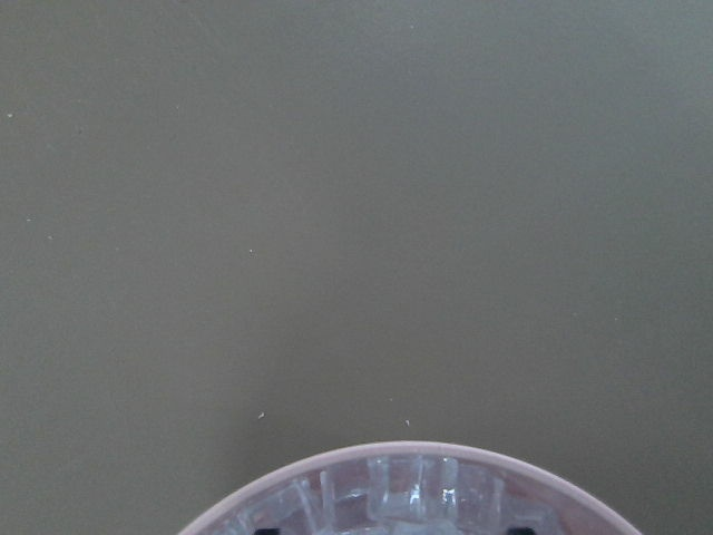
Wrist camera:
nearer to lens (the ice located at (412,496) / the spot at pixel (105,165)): The ice located at (412,496).
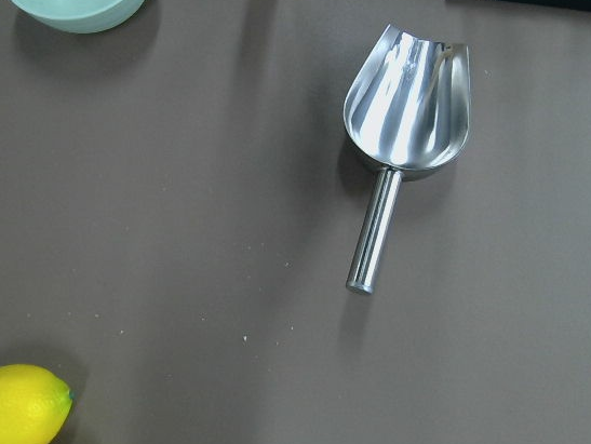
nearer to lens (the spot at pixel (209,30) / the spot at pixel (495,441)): The spot at pixel (495,441).
